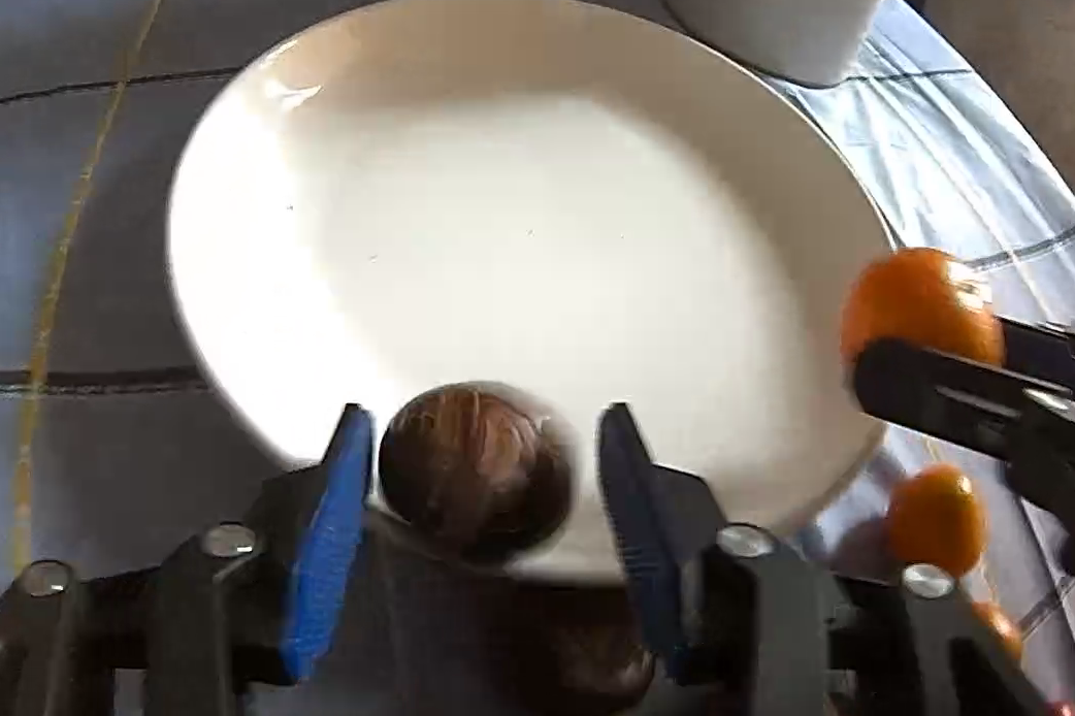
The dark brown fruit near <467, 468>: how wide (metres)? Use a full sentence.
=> Edge to edge, the dark brown fruit near <467, 468> spans 0.037 metres.
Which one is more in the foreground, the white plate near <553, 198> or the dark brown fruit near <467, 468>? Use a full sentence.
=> Of the two, the white plate near <553, 198> and the dark brown fruit near <467, 468>, the one nearest the camera is the dark brown fruit.
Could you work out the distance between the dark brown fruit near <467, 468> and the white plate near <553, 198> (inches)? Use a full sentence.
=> The real-world distance between the dark brown fruit near <467, 468> and the white plate near <553, 198> is approximately 5.8 inches.
